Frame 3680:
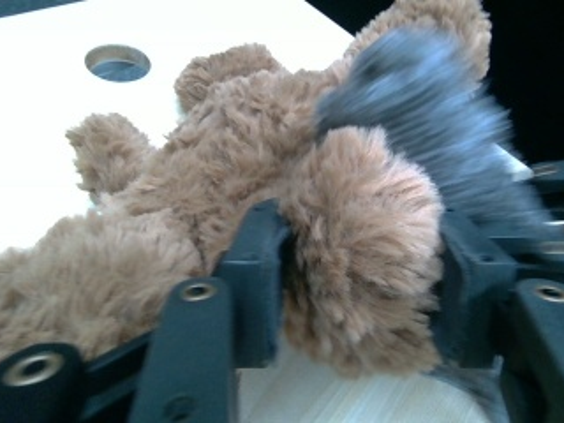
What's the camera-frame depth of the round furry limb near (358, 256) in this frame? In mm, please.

roughly 85 millimeters

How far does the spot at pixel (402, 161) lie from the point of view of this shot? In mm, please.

roughly 106 millimeters

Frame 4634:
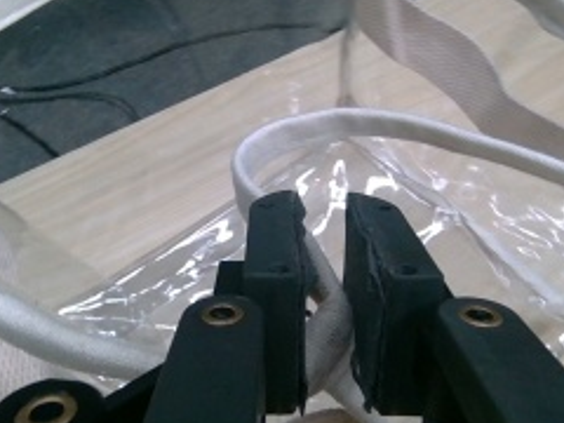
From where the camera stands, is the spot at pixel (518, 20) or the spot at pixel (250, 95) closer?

the spot at pixel (250, 95)

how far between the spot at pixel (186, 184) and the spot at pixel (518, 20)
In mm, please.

roughly 334 millimeters

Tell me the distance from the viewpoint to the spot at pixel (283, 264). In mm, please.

roughly 82 millimeters

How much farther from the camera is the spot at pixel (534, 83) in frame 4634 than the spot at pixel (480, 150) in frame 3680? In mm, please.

292 millimeters

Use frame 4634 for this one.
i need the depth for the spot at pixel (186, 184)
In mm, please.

roughly 341 millimeters

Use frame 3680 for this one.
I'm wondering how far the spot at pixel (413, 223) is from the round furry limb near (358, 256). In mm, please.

roughly 15 millimeters

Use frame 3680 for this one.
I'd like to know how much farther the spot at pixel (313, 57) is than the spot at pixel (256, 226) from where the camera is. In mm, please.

roughly 305 millimeters

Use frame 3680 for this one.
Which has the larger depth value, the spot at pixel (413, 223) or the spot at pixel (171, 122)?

the spot at pixel (171, 122)

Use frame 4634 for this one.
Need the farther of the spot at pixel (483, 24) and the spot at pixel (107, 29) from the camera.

the spot at pixel (107, 29)

